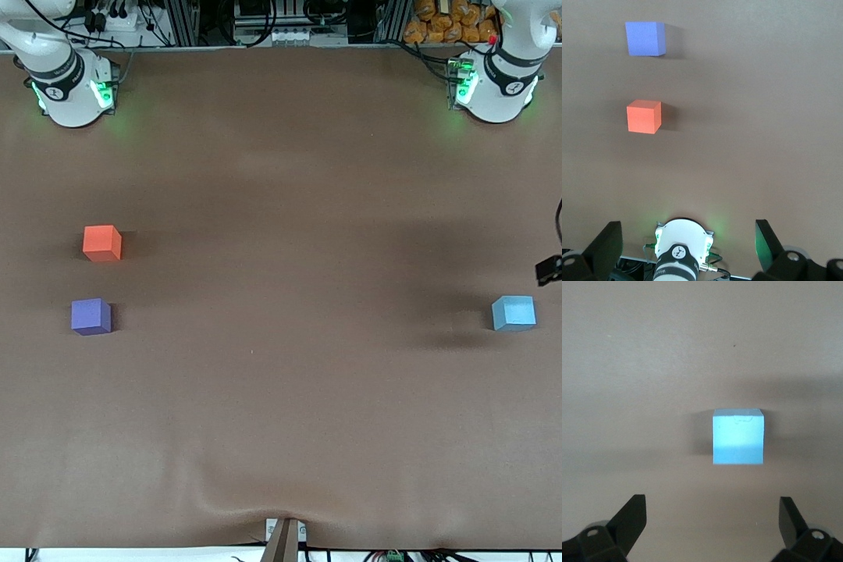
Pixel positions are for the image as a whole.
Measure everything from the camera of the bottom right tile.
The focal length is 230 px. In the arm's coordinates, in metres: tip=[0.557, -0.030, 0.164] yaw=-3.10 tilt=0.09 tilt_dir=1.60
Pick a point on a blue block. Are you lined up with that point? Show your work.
Blue block: at (738, 437)
Going straight down, the gripper lands at: (718, 461)
Error right in the image: about 0.023 m
Error up in the image: about 0.030 m
Image right, in the arm's axes = (cos(yaw), sin(yaw)) = (cos(-3.10), sin(-3.10)) = (-0.999, -0.042)
Image up, in the arm's axes = (-sin(yaw), cos(yaw)) = (0.042, -0.999)
Move = error right * image right + error up * image up = 0.023 * (-0.999, -0.042) + 0.030 * (0.042, -0.999) = (-0.022, -0.031) m
Goal = tip + move = (0.557, -0.030) + (-0.022, -0.031) = (0.535, -0.061) m
Distance to move = sqrt((-0.022)^2 + (-0.031)^2) = 0.038 m
Lined up (within 0.02 m)? 0.038 >= 0.02, so no
